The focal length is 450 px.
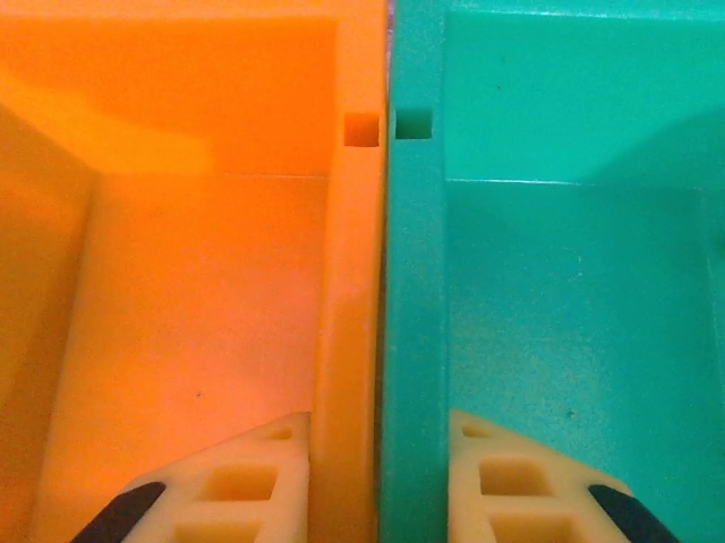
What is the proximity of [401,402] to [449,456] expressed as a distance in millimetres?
13

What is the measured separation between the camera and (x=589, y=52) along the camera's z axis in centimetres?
10.3

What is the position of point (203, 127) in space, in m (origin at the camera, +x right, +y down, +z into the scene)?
(-0.051, -0.045, 0.137)

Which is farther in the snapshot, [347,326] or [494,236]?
[494,236]

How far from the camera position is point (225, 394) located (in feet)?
0.46

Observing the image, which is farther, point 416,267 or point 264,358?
point 264,358

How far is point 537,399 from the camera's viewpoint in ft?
0.44

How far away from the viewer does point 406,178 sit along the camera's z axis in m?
0.08

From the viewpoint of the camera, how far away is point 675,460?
0.13 m

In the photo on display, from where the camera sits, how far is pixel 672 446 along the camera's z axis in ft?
0.43

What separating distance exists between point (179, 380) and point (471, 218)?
0.11 meters

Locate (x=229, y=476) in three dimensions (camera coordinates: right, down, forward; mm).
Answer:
(-20, 30, 65)

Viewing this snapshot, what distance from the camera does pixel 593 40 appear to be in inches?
3.91

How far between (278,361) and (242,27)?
0.09 meters

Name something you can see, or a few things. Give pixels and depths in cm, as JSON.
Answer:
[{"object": "yellow-orange bin", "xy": [204, 284], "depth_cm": 15.3}, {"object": "green bin", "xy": [566, 293], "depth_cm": 14.6}]

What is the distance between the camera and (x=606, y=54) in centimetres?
10.3

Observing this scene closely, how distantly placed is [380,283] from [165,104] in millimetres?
93

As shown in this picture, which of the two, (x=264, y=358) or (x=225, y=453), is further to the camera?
(x=264, y=358)
